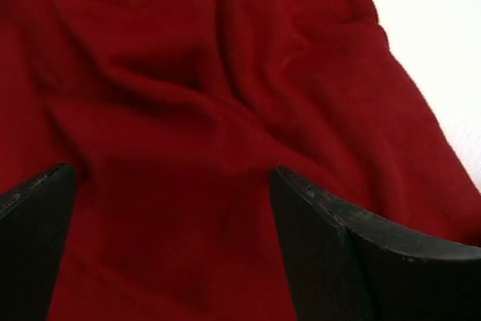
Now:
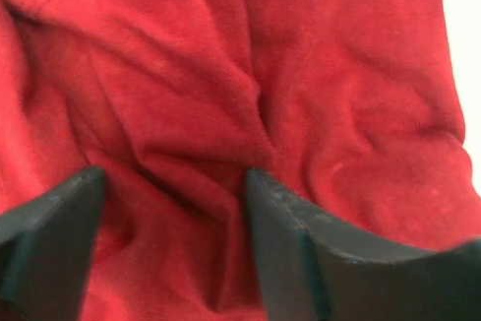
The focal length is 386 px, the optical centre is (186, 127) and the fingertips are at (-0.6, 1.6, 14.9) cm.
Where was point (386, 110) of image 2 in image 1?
[314, 10]
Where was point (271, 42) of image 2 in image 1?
out of view
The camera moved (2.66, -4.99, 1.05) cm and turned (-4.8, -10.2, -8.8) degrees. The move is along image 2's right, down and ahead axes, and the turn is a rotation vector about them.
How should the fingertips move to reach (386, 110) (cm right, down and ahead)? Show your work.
Same point in image 1: (314, 10)
Lens distortion: small
Corrected for the turn = (314, 10) rotated by (4.8, 10.2, 8.8) degrees = (423, -9)
Shift in y = -9 - 110 = -119 px
Pixels from centre = -9 - 127 = -136 px
Depth = (focal length * move down - pixels from centre * move ahead) / shift = (386 * (-4.99) - (-136) * 1.05) / (-119) = (-1926.14 - (-142.8)) / (-119) = -1783.34 / (-119) = 15.0 cm
Right of the camera = (x - centre x) * depth / focal length = (386 - 186) * 15.0 / 386 = 7.8 cm
Down from the camera = (y - centre y) * depth / focal length = (110 - 127) * 15.0 / 386 = -0.7 cm
Offset = (right, down, depth) - fingertips = (7.8, -0.7, 15.0) - (-0.6, 1.6, 14.9) = (8.4, -2.3, 0.1) cm
Between the fingers? no
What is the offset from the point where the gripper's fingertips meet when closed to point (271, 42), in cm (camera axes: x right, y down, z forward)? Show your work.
Same point in image 1: out of view, so can't triangulate
Depth: about 14.2 cm
Right of the camera = (x - centre x) * depth / focal length = (271 - 186) * 14.2 / 386 = 3.1 cm
Down from the camera = (y - centre y) * depth / focal length = (42 - 127) * 14.2 / 386 = -3.1 cm
Offset = (right, down, depth) - fingertips = (3.1, -3.1, 14.2) - (-0.6, 1.6, 14.9) = (3.7, -4.7, -0.7) cm
Between the fingers? no
